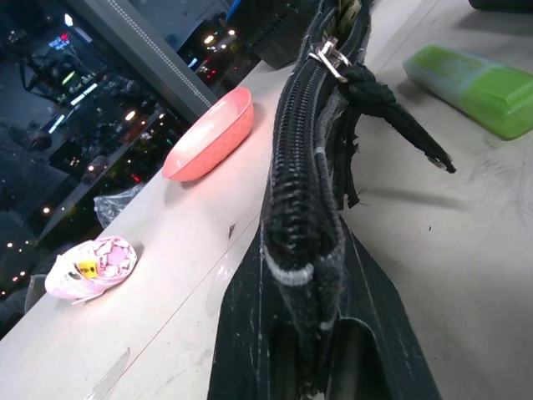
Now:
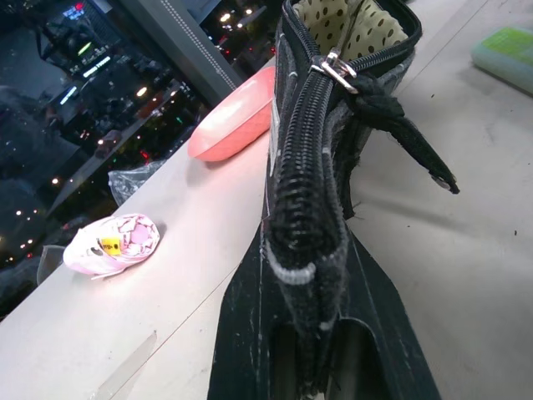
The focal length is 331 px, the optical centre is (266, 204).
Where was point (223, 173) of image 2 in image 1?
[196, 192]
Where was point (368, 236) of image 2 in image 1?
hidden
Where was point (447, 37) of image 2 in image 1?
[389, 52]
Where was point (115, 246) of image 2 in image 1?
[92, 269]
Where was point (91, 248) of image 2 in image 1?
[69, 273]
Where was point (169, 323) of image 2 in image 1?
[140, 340]
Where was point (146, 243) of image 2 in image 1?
[123, 264]
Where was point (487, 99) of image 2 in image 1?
[414, 109]
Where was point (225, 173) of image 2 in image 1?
[198, 191]
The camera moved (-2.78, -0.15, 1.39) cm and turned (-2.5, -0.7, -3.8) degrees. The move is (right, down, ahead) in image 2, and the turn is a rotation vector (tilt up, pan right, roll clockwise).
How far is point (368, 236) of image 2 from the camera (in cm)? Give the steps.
Same point in image 1: hidden, so can't triangulate
Depth by eye: about 16.7 cm
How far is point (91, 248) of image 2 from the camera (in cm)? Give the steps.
Same point in image 1: (69, 273)
Lens distortion: small
Without the rotation = (69, 273) rotated by (2.5, 0.7, 3.8) degrees = (72, 245)
Shift in x = 72 - 91 = -19 px
Pixels from centre = 72 - 266 = -194 px
Depth = (focal length * move right - pixels from centre * move ahead) / shift = (331 * (-2.78) - (-194) * 1.39) / (-19) = (-920.18 - (-269.66)) / (-19) = -650.52 / (-19) = 34.2 cm
